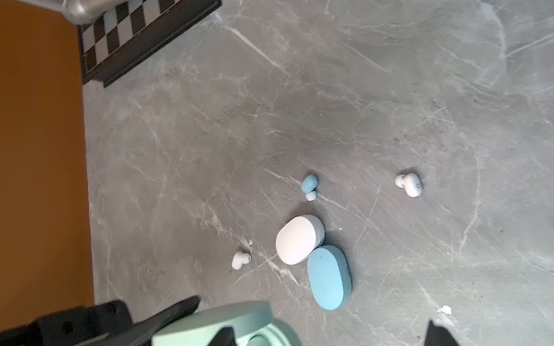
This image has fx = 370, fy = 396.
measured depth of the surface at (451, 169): 33 cm
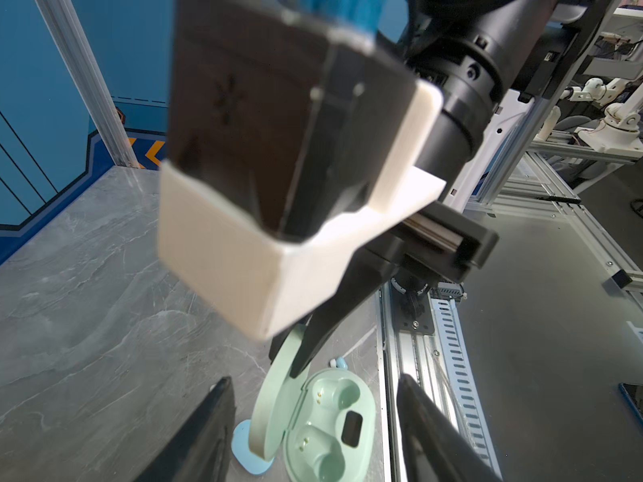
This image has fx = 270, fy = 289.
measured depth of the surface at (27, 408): 36 cm
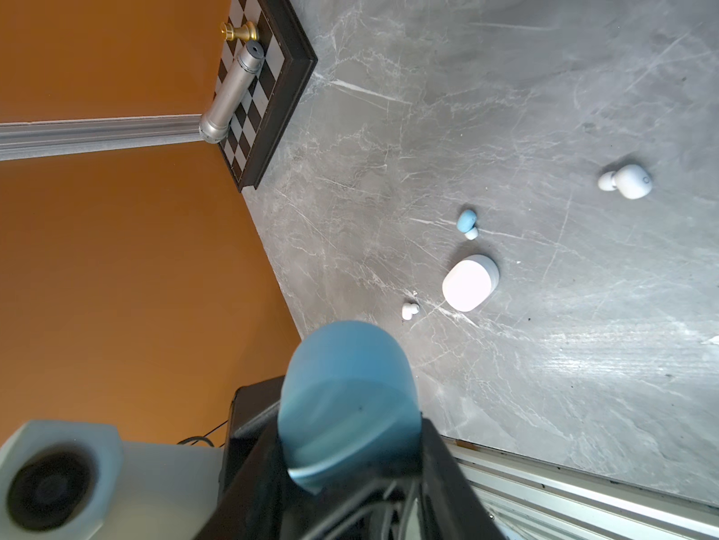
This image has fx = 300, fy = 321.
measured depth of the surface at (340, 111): 39 cm
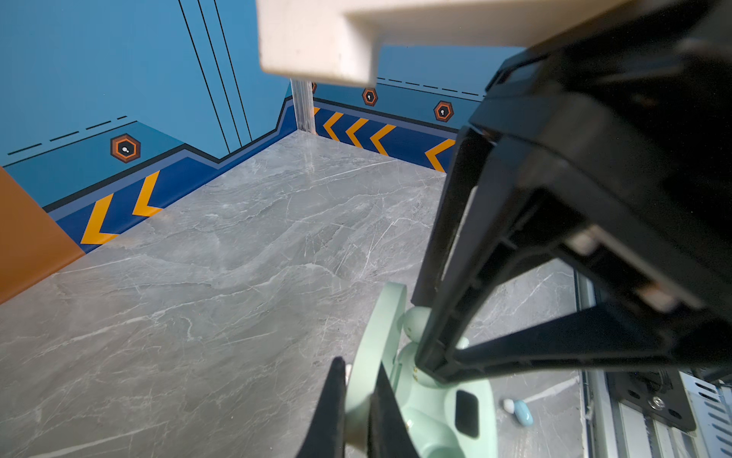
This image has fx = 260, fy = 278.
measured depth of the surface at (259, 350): 32 cm
